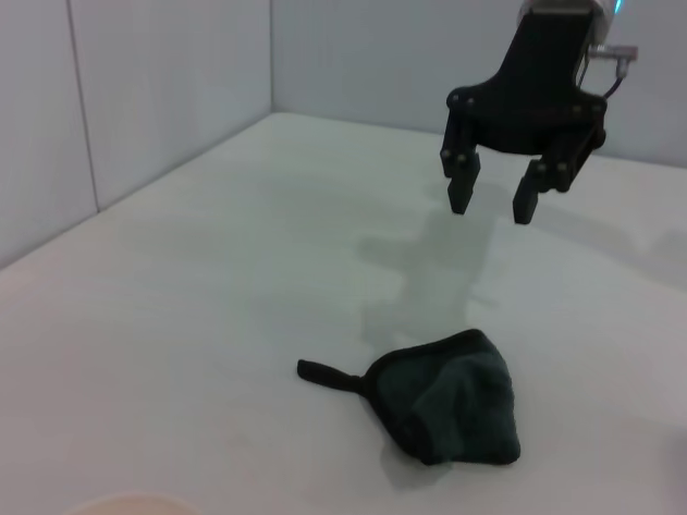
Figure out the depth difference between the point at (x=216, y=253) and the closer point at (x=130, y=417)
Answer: Just about 181 millimetres.
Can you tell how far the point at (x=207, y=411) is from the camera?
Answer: It's roughly 398 millimetres from the lens.
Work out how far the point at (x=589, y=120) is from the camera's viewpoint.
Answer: Around 378 millimetres.
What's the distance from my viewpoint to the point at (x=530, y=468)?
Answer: Somewhere near 374 millimetres.
